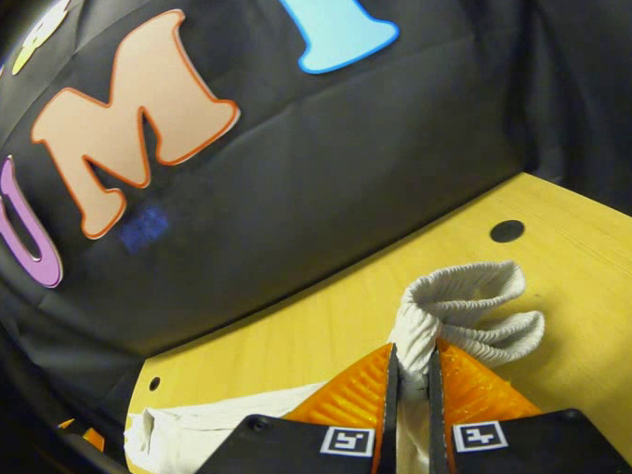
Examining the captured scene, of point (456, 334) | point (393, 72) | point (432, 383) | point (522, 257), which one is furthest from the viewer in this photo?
point (393, 72)

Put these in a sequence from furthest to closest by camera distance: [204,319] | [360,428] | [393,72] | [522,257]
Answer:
[204,319] → [393,72] → [522,257] → [360,428]

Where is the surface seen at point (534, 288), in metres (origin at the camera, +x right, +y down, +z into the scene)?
(0.246, 0.074, 0.271)

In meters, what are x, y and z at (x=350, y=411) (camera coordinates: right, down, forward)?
(0.006, 0.064, 0.082)

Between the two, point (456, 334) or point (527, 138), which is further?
point (527, 138)

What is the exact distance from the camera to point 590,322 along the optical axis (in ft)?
0.612

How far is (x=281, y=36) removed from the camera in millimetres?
376

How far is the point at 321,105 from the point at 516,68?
1.344ft

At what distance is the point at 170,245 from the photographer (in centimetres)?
52.1

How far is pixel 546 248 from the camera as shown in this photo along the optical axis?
1.005 ft

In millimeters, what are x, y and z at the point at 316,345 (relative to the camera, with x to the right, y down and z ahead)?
(-8, 181, 420)

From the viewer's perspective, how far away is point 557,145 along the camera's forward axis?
0.464 metres

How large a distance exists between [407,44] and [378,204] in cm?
32.7

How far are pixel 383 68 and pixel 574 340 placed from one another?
1.643ft

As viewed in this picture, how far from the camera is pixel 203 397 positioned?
17.33 inches

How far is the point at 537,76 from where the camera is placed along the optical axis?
0.414m

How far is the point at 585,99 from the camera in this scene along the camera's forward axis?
1.265ft

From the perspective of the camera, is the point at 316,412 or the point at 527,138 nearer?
the point at 316,412

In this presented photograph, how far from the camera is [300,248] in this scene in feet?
1.768

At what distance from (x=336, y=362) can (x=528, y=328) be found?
0.853ft

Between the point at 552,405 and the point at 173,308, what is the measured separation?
2.207 ft

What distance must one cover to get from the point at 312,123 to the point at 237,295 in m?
0.391

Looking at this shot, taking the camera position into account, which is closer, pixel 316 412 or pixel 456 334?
pixel 316 412
